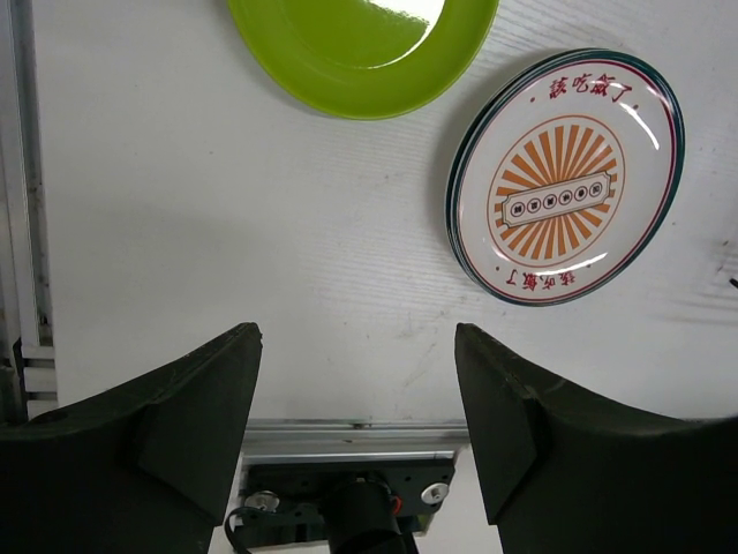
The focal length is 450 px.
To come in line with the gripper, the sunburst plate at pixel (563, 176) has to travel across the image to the left.
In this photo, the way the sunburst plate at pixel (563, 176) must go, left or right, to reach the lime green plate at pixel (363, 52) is left.
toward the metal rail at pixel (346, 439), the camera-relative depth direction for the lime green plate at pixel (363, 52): farther
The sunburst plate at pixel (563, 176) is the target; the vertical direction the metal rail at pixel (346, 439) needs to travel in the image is up.
